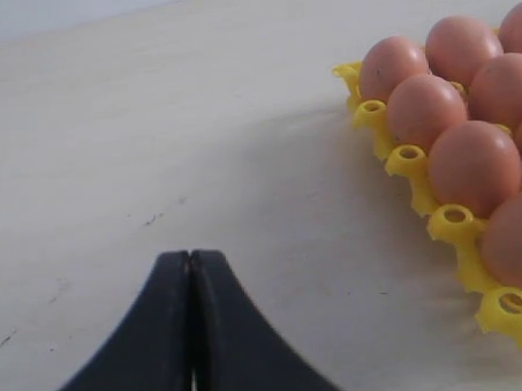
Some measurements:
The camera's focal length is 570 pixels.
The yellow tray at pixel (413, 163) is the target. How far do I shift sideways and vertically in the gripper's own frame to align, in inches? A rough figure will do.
5 inches right / 2 inches down.
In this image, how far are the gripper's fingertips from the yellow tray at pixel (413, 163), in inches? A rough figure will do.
9 inches.
